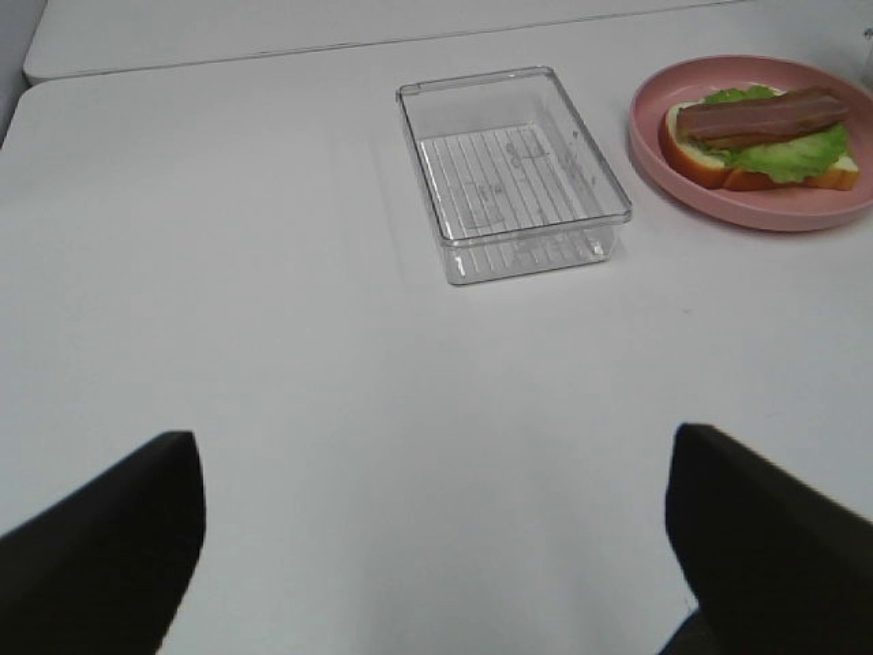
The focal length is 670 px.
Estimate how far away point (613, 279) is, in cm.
47.8
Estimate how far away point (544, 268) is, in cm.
48.3
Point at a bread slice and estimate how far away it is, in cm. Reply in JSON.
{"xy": [704, 169], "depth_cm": 52.2}
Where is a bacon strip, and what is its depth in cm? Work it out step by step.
Position in the image: (793, 115)
Opposite edges: (679, 131), (846, 107)
Size in the image = sqrt((846 - 679)^2 + (131 - 107)^2) = 169 px
Actual size ≈ 12.8 cm
Depth = focal length * actual size / size in the image = 670 * 12.8 / 169 = 50.7 cm
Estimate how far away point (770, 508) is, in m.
0.090
